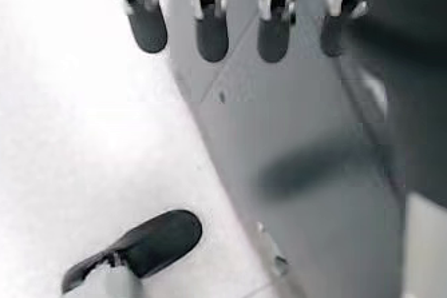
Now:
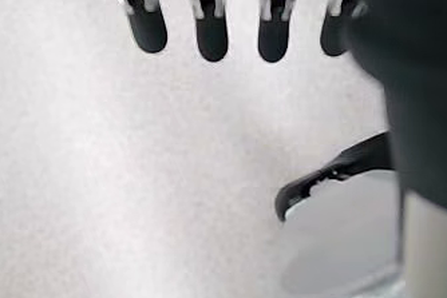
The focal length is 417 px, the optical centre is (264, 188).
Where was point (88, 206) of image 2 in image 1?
out of view
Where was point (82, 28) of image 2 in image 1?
out of view
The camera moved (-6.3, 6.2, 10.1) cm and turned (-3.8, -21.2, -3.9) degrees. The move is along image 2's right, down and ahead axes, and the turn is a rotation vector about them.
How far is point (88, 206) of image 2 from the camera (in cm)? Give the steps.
Match in image 1: out of view, so can't triangulate
Estimated depth ≈ 52.2 cm
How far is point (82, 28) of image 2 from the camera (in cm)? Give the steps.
Match in image 1: out of view, so can't triangulate
Estimated depth ≈ 52.8 cm
